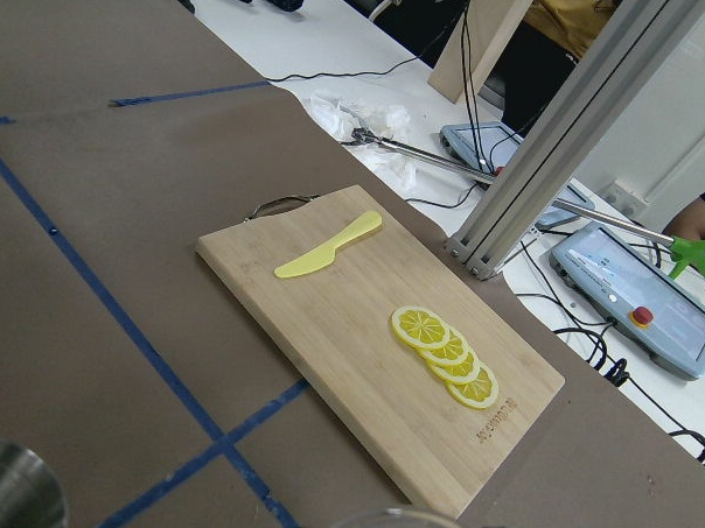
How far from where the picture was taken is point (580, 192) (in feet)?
3.66

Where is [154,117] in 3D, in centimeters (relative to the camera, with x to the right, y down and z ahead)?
(-23.4, -17.4, 63.7)

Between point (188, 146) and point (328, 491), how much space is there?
1.360ft

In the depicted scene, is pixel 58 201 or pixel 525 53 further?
pixel 525 53

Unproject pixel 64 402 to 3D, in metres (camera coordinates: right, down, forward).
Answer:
(-0.202, 0.098, 0.377)

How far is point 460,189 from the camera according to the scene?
1.01 metres

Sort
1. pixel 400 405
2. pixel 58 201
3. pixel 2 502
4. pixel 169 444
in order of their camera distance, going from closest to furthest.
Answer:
pixel 2 502, pixel 169 444, pixel 400 405, pixel 58 201

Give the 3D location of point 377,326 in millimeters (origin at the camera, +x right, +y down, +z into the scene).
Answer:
(24, 61, 518)

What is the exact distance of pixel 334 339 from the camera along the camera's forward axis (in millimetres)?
487

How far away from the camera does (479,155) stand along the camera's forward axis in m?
1.04

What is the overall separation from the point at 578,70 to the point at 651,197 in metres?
2.08

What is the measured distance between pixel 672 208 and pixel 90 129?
233.8 centimetres

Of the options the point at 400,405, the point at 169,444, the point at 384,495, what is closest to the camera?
the point at 169,444

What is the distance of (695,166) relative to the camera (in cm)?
215.1

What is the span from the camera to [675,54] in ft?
1.51

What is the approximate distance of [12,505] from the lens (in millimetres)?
324

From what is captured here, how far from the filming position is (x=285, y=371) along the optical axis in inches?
18.31

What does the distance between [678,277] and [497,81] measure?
78.0 centimetres

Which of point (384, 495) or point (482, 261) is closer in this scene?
point (384, 495)

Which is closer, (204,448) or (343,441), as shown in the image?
(204,448)

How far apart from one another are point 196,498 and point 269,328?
155mm

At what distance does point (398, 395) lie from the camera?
0.47 m

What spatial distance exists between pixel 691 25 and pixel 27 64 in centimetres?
67.5
